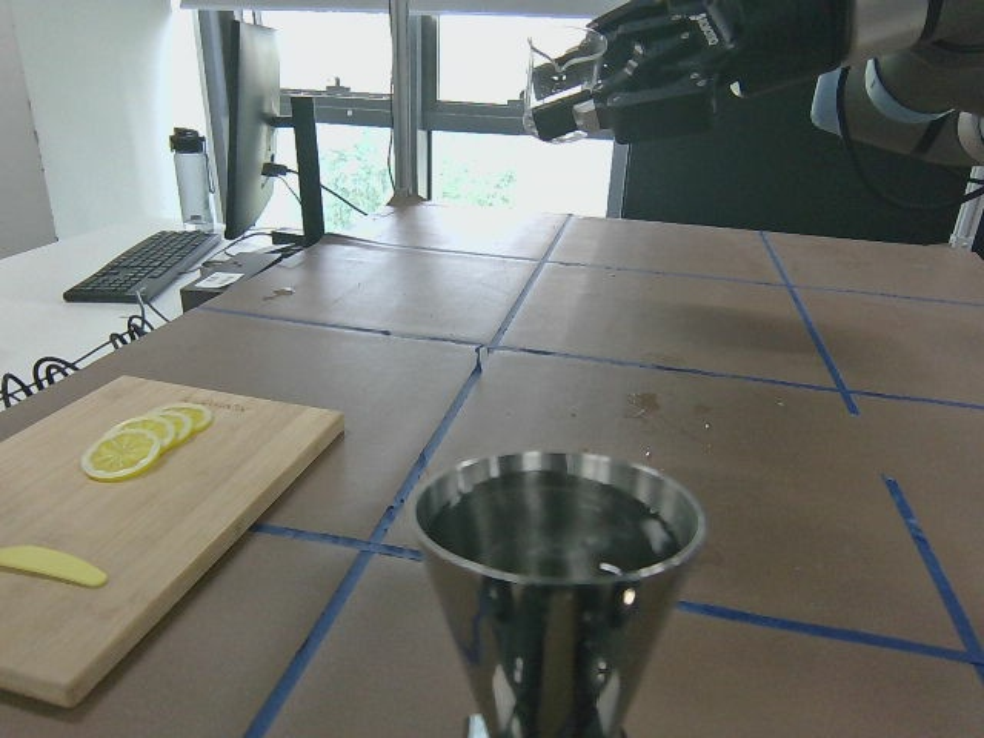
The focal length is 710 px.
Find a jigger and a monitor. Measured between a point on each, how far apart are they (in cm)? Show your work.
Jigger: pixel (558, 644), depth ≈ 16.1 cm
Monitor: pixel (251, 73), depth ≈ 112.0 cm
Gap across the image ≈ 66.2 cm
Depth gap = 112.0 − 16.1 = 95.9 cm
Total distance = √(gap across the image² + depth gap²) = √(66.2² + 95.9²) = 116.5 cm
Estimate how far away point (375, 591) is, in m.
0.47
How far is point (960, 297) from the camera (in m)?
1.13
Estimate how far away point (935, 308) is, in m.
1.07
